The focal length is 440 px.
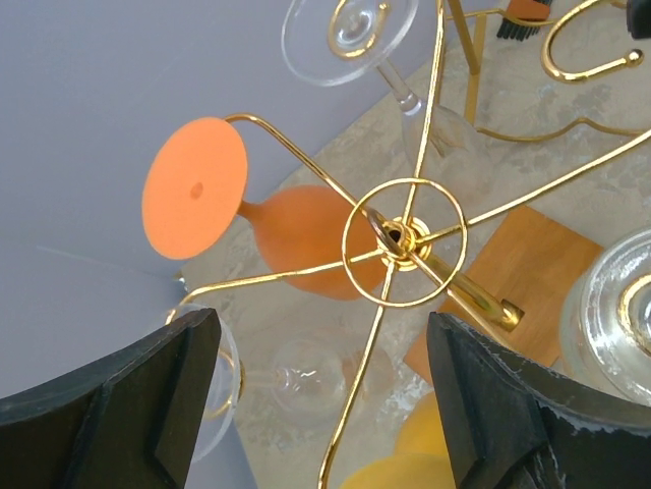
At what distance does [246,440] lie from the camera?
575mm

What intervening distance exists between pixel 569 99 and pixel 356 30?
0.385m

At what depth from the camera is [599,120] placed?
457 millimetres

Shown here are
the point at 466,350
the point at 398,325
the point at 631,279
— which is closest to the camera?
the point at 466,350

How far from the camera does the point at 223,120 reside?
22.6cm

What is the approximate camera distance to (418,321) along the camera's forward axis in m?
0.501

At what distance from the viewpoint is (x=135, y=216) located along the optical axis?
0.588 m

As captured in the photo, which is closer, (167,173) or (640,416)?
(640,416)

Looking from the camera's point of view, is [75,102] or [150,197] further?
[75,102]

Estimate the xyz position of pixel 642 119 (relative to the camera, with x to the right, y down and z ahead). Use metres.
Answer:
(0.327, -0.129, 0.436)

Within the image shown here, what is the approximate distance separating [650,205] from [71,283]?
663 mm

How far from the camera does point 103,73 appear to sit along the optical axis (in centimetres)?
42.9

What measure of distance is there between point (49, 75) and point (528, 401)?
480 millimetres

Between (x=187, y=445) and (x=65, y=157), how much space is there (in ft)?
1.508

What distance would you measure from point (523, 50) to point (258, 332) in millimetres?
492

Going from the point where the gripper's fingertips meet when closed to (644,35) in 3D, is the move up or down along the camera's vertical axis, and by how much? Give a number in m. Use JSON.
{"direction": "up", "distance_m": 0.093}

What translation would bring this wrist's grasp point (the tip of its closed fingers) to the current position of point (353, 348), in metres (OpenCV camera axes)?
(0.036, 0.102, 0.384)

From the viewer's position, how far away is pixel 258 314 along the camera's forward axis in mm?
613

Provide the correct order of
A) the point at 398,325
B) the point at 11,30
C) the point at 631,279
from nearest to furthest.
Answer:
the point at 631,279
the point at 11,30
the point at 398,325

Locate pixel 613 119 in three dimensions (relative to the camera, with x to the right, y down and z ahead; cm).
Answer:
(30.6, -13.2, 45.0)

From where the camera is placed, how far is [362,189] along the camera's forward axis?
0.581 metres

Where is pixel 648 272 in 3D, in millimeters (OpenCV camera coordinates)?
(94, 8, 123)

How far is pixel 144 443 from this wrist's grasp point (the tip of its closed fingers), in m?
0.068

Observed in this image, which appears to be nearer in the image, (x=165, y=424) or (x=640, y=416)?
(x=640, y=416)

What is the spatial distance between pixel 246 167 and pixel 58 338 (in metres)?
0.412

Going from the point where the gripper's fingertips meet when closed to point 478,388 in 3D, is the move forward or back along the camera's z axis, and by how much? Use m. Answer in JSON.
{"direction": "back", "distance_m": 0.054}

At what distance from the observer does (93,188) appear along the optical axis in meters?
0.526
